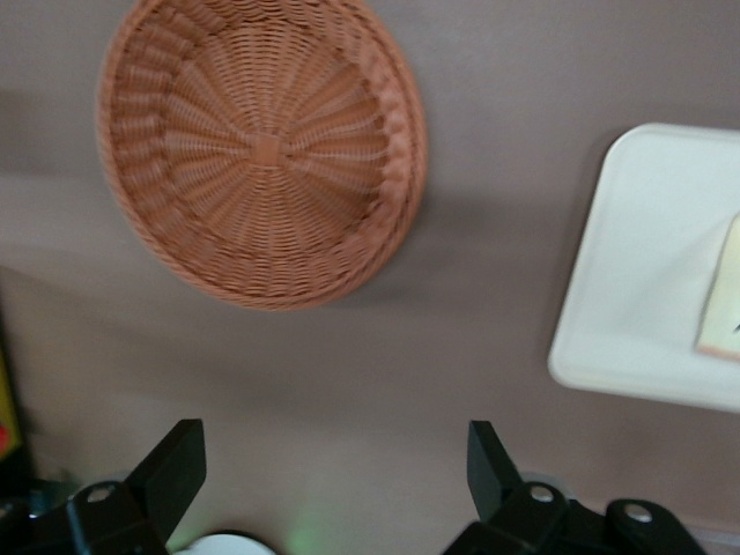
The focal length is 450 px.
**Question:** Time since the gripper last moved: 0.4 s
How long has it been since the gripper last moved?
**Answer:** It has been 0.4 seconds since the gripper last moved.

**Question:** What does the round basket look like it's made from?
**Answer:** Woven wicker or rattan

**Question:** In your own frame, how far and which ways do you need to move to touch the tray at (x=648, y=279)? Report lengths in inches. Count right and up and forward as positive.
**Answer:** (11.1, 0.4, 10.8)

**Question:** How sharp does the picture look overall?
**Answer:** Slightly soft and a bit blurry

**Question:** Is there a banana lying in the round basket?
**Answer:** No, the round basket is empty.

